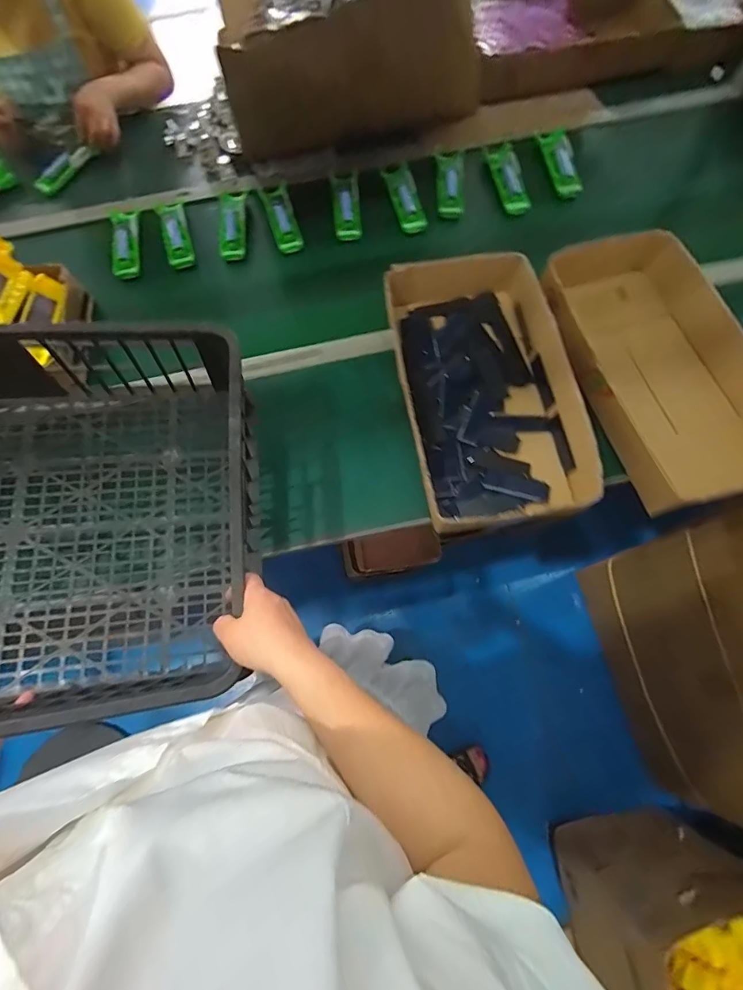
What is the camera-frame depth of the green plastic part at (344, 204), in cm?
81.2
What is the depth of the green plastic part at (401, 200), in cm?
81.9
